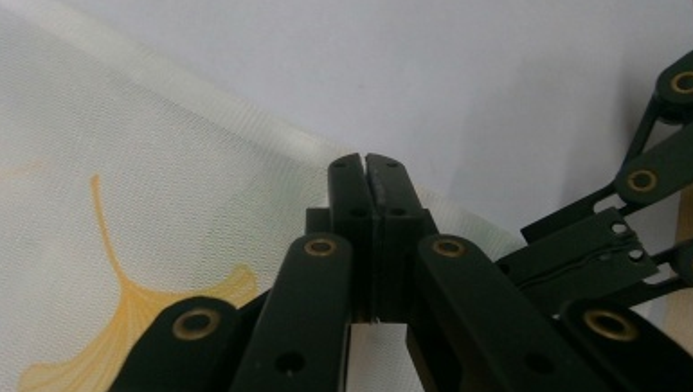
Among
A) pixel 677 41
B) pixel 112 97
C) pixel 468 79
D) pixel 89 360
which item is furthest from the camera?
pixel 677 41

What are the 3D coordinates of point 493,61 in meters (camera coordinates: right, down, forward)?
(0.056, -0.051, 0.151)

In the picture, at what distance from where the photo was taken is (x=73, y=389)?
0.301 feet

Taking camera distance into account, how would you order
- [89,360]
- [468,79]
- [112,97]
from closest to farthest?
[89,360] < [112,97] < [468,79]

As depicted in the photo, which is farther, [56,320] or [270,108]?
[270,108]

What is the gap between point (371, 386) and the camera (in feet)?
0.349

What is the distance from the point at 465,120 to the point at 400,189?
7.4 centimetres

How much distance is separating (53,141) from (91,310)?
50 mm

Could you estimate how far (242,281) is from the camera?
0.351 ft

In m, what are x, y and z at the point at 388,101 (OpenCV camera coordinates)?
(0.014, -0.033, 0.136)

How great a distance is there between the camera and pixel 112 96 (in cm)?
11.7

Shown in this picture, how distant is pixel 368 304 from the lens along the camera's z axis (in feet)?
0.238

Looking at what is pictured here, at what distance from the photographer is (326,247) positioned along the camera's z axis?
0.066 metres

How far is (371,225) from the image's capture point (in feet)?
0.223

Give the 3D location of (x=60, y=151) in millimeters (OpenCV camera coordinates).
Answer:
(-82, -13, 109)

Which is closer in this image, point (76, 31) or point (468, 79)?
point (76, 31)

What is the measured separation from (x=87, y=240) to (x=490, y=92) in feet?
0.458

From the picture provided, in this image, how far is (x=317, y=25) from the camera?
14.1cm

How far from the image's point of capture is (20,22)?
0.390ft

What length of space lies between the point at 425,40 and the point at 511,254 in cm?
8.8

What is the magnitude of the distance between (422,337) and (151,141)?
0.095 metres

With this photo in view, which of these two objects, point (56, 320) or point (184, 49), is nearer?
point (56, 320)

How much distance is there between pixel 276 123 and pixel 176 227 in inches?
1.72
